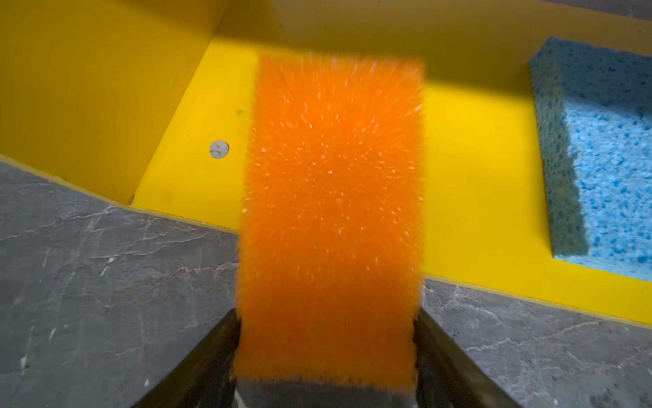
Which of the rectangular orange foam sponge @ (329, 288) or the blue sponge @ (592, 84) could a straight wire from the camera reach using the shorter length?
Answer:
the rectangular orange foam sponge
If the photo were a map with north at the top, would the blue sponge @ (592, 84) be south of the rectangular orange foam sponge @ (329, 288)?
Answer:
no
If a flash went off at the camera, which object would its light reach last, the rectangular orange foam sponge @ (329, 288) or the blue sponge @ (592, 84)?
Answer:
the blue sponge
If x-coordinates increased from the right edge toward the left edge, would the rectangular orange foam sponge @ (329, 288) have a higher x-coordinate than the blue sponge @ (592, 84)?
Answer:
yes
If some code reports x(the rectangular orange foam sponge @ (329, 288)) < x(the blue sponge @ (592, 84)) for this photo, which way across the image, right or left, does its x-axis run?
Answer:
right
